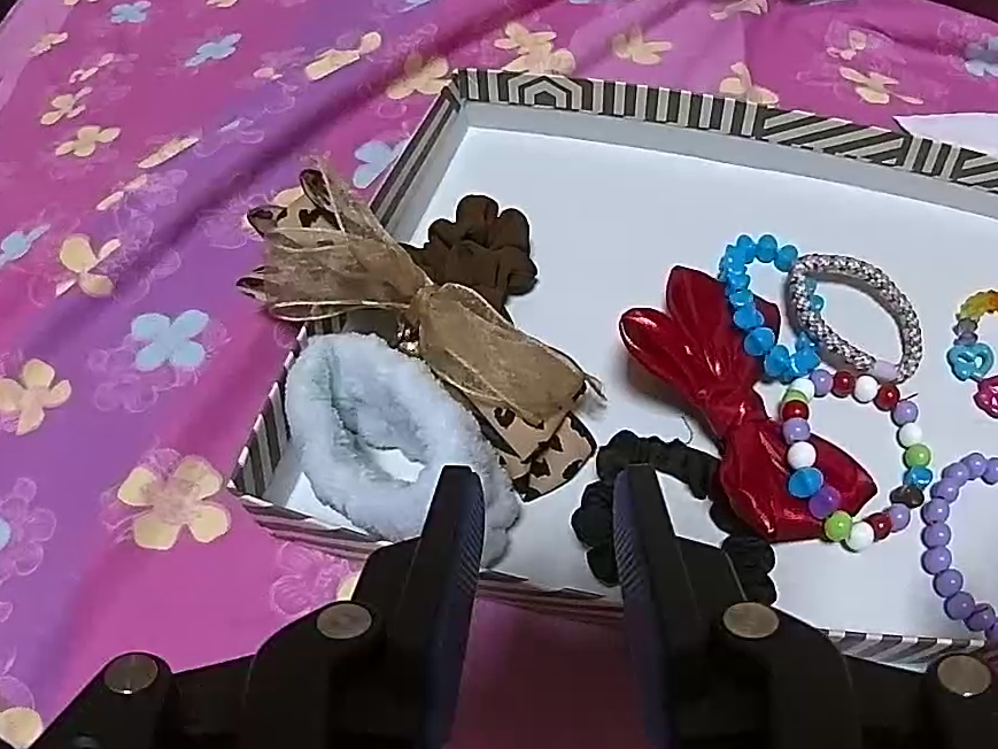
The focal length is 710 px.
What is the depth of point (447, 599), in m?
0.088
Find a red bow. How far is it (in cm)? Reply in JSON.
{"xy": [688, 346], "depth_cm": 23.5}
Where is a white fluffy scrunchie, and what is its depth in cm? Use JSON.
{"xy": [356, 398], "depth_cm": 20.7}
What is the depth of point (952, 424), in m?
0.241
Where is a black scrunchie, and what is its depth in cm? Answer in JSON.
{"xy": [695, 470], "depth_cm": 22.5}
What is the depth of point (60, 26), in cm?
46.4
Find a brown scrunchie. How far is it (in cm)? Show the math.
Location: (484, 247)
Edges: (450, 219), (524, 293)
Span in pixels = √((524 − 450)² + (293 − 219)²) = 105 px
Real span ≈ 4.1 cm
Distance = focal length × real span / span in pixels = 710 × 4.1 / 105 = 27.7 cm
